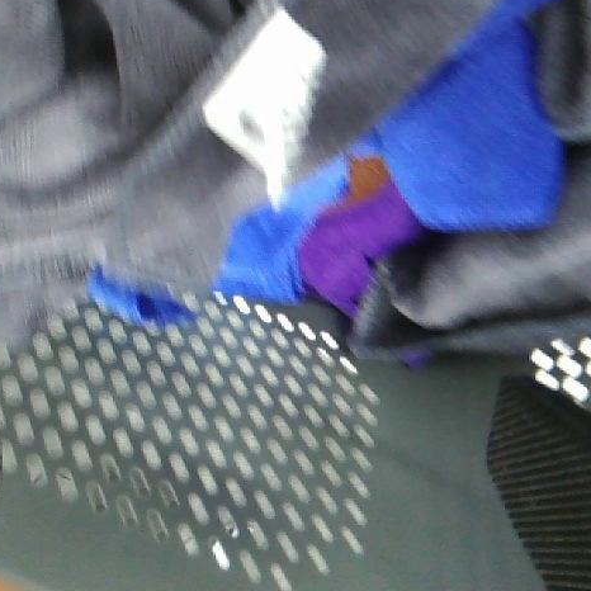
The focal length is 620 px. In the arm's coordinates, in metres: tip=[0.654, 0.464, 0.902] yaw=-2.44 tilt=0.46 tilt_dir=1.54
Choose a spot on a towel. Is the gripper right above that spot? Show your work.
Towel: at (33, 149)
Going straight down, the gripper lands at: (339, 176)
Error right in the picture ~ -0.079 m
Error up in the picture ~ 0.013 m
Picture right, in the arm's axes = (cos(yaw), sin(yaw)) = (cos(-2.44), sin(-2.44)) = (-0.764, -0.645)
Picture up, in the arm's axes = (-sin(yaw), cos(yaw)) = (0.645, -0.764)
Move = error right * picture right + error up * picture up = -0.079 * (-0.764, -0.645) + 0.013 * (0.645, -0.764) = (0.069, 0.041) m
Goal = tip + move = (0.654, 0.464) + (0.069, 0.041) = (0.723, 0.505) m
Length of the move = sqrt(0.069**2 + 0.041**2) = 0.080 m
Lined up (within 0.02 m)? 0.080 >= 0.02, so no
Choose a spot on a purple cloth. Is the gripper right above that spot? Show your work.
Purple cloth: at (355, 242)
Going straight down, the gripper lands at: (339, 176)
Error right in the picture ~ 0.005 m
Error up in the picture ~ -0.054 m
Picture right, in the arm's axes = (cos(yaw), sin(yaw)) = (cos(-2.44), sin(-2.44)) = (-0.764, -0.645)
Picture up, in the arm's axes = (-sin(yaw), cos(yaw)) = (0.645, -0.764)
Move = error right * picture right + error up * picture up = 0.005 * (-0.764, -0.645) + (-0.054) * (0.645, -0.764) = (-0.039, 0.038) m
Goal = tip + move = (0.654, 0.464) + (-0.039, 0.038) = (0.615, 0.502) m
Length of the move = sqrt((-0.039)**2 + 0.038**2) = 0.054 m
Lined up (within 0.02 m)? 0.054 >= 0.02, so no
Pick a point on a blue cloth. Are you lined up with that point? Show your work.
Blue cloth: at (476, 135)
Going straight down, the gripper lands at: (339, 176)
Error right in the picture ~ 0.035 m
Error up in the picture ~ 0.018 m
Picture right, in the arm's axes = (cos(yaw), sin(yaw)) = (cos(-2.44), sin(-2.44)) = (-0.764, -0.645)
Picture up, in the arm's axes = (-sin(yaw), cos(yaw)) = (0.645, -0.764)
Move = error right * picture right + error up * picture up = 0.035 * (-0.764, -0.645) + 0.018 * (0.645, -0.764) = (-0.015, -0.036) m
Goal = tip + move = (0.654, 0.464) + (-0.015, -0.036) = (0.639, 0.428) m
Length of the move = sqrt((-0.015)**2 + (-0.036)**2) = 0.039 m
Lined up (within 0.02 m)? 0.039 >= 0.02, so no
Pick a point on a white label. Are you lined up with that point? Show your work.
White label: at (266, 89)
Going straight down, the gripper lands at: (339, 176)
Error right in the picture ~ -0.009 m
Error up in the picture ~ 0.052 m
Picture right, in the arm's axes = (cos(yaw), sin(yaw)) = (cos(-2.44), sin(-2.44)) = (-0.764, -0.645)
Picture up, in the arm's axes = (-sin(yaw), cos(yaw)) = (0.645, -0.764)
Move = error right * picture right + error up * picture up = -0.009 * (-0.764, -0.645) + 0.052 * (0.645, -0.764) = (0.040, -0.034) m
Goal = tip + move = (0.654, 0.464) + (0.040, -0.034) = (0.694, 0.430) m
Length of the move = sqrt(0.040**2 + (-0.034)**2) = 0.052 m
Lined up (within 0.02 m)? 0.052 >= 0.02, so no
